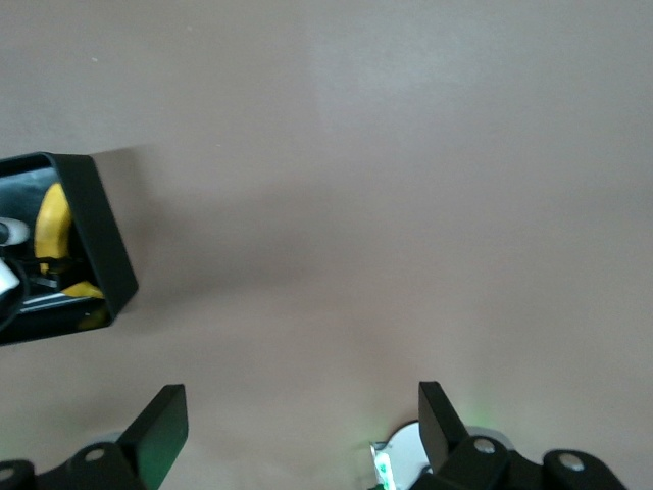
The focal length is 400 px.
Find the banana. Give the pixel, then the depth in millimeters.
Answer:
[49, 219], 545 millimeters

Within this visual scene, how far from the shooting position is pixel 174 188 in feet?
1.92

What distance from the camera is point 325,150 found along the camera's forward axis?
0.57 meters

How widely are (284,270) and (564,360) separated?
50.4 cm

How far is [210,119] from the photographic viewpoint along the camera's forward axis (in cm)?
55.7

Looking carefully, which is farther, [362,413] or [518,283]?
[362,413]

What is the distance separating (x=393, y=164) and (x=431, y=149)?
5.8cm

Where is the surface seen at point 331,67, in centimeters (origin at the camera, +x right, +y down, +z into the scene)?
(0.3, -24.4, 53.7)

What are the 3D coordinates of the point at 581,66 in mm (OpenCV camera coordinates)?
(346, -247, 537)

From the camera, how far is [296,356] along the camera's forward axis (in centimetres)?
67.0

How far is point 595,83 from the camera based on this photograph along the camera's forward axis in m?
0.54

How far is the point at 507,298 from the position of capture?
0.64 metres

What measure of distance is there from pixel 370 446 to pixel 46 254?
62.1 cm

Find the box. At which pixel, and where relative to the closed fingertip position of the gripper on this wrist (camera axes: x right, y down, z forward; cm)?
[103,245], offset (-30.2, -6.1, 38.1)

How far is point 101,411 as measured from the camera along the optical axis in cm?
70.3

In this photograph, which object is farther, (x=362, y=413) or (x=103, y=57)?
(x=362, y=413)

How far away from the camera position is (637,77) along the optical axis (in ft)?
1.77

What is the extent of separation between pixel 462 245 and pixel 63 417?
759mm
